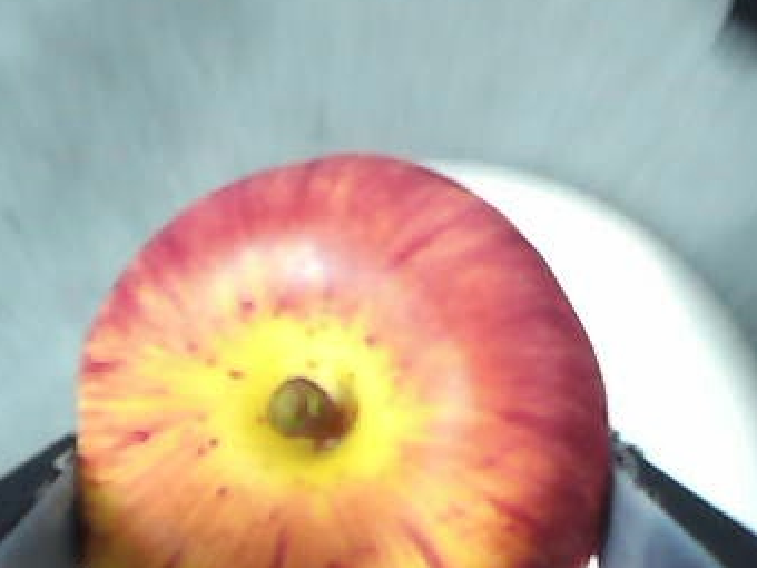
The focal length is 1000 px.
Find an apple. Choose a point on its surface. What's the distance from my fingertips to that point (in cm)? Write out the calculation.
Where the fingertips would meet: pixel (357, 460), depth ≈ 13.4 cm
Apple: pixel (343, 408), depth ≈ 11.3 cm
Forward = object depth − fingertip depth = 11.3 − 13.4 = -2.1 cm
Right of the fingertips ≈ -0.1 cm
Down from the fingertips ≈ -1.0 cm
Straight-line distance = √(forward² + right² + down²) = √((-2.1)² + (-0.1)² + (-1.0)²) = 2.3 cm
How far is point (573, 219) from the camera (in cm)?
31.3
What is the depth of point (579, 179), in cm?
33.1
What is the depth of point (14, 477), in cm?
11.1
